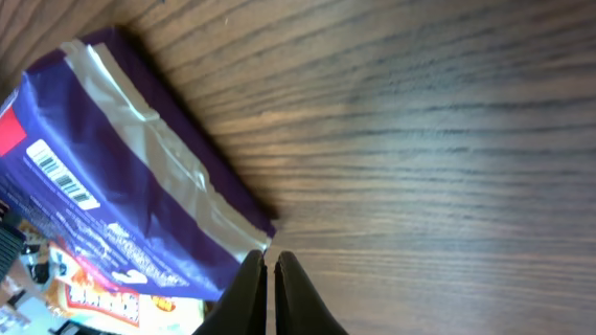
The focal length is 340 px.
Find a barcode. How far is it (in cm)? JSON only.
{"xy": [43, 156], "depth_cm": 13.9}
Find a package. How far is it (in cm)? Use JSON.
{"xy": [91, 152], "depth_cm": 13.2}
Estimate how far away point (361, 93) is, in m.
0.119
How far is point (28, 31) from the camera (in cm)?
17.5
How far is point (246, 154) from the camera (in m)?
0.165
